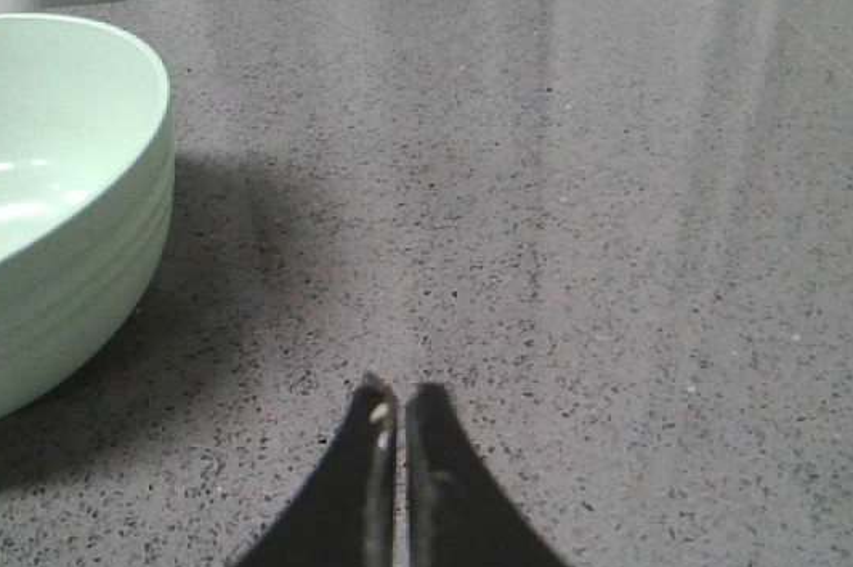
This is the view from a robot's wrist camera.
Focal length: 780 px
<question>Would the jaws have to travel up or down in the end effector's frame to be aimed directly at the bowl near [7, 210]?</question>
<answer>Down.</answer>
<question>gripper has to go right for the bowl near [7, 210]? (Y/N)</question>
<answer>N.</answer>
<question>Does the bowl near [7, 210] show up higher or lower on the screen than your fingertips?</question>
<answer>Higher.</answer>
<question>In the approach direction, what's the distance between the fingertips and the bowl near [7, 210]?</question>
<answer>0.240 metres.</answer>
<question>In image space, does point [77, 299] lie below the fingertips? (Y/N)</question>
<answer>N.</answer>
